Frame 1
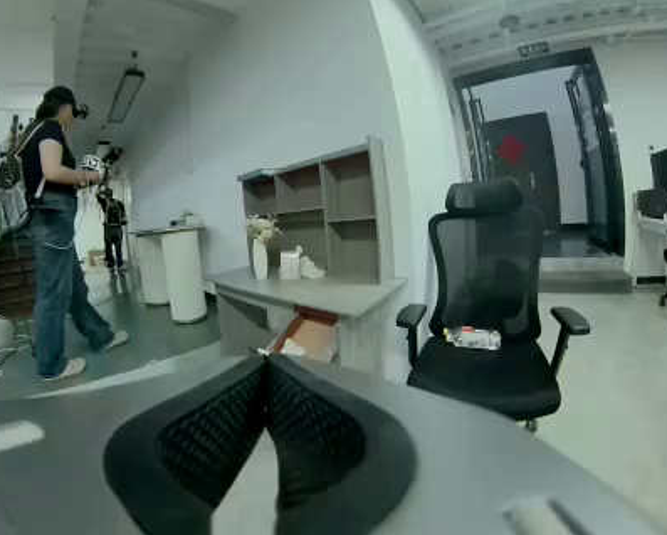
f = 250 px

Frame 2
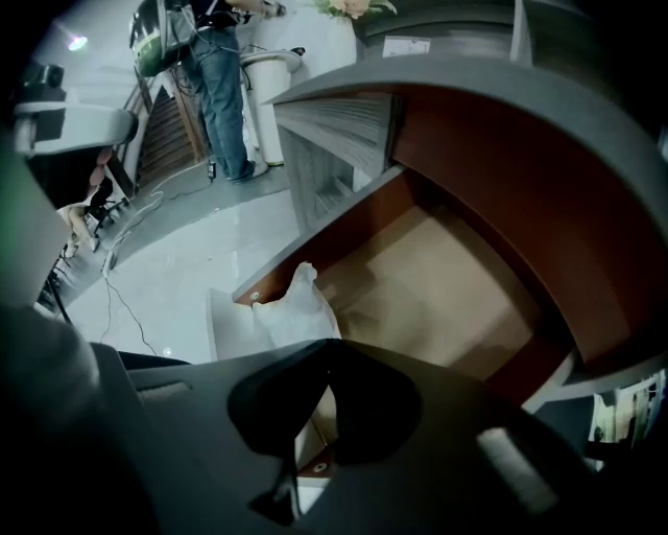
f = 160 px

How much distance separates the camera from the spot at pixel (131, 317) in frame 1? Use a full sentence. The spot at pixel (131, 317) in frame 1 appears at a camera distance of 1.71 m.
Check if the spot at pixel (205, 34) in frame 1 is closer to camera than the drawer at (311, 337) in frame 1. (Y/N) N
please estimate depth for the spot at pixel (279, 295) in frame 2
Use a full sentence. The distance between the lens and the spot at pixel (279, 295) in frame 2 is 0.16 m.
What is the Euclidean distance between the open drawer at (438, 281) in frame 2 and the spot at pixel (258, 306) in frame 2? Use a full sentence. The Euclidean distance from the open drawer at (438, 281) in frame 2 to the spot at pixel (258, 306) in frame 2 measures 0.17 m.
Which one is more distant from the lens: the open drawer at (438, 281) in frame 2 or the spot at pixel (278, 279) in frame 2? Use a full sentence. Seen from the camera, of the open drawer at (438, 281) in frame 2 and the spot at pixel (278, 279) in frame 2 the further one is the spot at pixel (278, 279) in frame 2.
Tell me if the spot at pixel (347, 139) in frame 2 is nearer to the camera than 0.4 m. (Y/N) Y
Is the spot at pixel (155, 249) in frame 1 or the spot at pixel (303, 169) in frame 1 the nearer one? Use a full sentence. Between the spot at pixel (303, 169) in frame 1 and the spot at pixel (155, 249) in frame 1, the nearer to the camera turns out to be the spot at pixel (303, 169) in frame 1.
